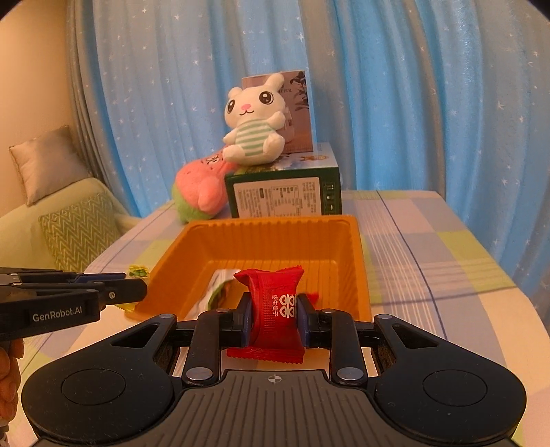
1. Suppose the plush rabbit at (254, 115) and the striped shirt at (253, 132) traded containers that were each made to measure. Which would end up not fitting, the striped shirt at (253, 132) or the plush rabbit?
The plush rabbit
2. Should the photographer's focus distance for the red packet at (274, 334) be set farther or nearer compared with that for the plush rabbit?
Nearer
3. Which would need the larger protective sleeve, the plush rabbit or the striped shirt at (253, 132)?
The plush rabbit
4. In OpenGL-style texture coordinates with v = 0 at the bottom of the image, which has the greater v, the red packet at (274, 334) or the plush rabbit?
The plush rabbit
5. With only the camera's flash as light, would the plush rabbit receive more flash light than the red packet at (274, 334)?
No
